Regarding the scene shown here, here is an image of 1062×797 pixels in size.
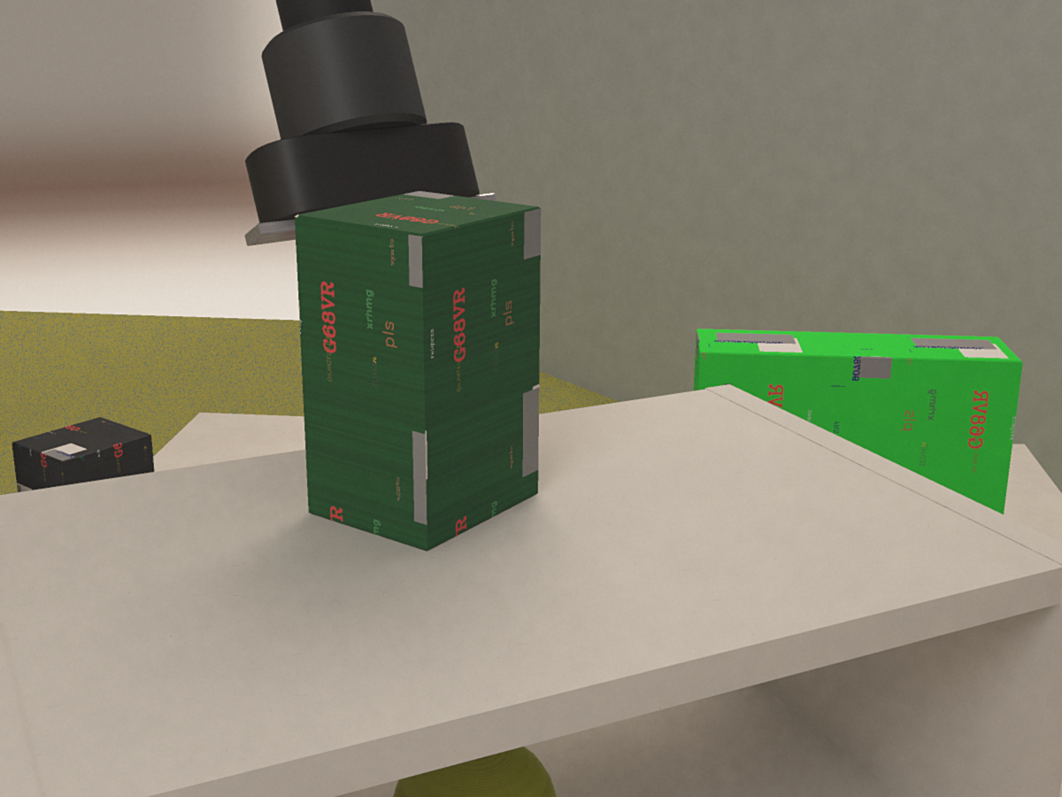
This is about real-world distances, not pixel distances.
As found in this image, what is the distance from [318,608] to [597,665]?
104mm

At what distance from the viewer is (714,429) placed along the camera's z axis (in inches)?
25.90

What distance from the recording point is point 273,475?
593 mm

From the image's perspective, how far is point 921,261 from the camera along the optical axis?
358.5cm

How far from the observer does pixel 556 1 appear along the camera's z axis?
15.057 feet

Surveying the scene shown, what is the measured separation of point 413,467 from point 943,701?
0.848 ft

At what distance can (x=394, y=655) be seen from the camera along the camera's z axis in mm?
439

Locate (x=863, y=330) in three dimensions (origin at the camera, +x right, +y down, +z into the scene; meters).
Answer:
(0.944, -0.192, 3.786)

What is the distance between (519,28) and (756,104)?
3.862ft

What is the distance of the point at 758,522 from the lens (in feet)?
1.794

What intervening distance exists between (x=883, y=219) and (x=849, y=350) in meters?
2.973

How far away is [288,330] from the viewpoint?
559.0 centimetres

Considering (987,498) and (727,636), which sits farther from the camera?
(987,498)

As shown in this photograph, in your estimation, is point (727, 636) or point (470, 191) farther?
point (470, 191)

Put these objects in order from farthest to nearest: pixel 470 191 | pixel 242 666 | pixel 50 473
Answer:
1. pixel 50 473
2. pixel 470 191
3. pixel 242 666

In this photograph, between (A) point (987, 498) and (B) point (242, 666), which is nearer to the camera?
(B) point (242, 666)

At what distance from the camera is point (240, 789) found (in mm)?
376

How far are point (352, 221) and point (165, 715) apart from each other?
0.194m

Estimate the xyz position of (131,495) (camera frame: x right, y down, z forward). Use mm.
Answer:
(-171, 41, 570)

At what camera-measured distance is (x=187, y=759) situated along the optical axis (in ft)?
1.251

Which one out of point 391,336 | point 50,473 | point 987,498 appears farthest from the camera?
point 50,473

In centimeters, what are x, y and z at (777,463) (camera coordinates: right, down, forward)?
(11.3, 3.0, 61.3)

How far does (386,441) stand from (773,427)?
229 millimetres
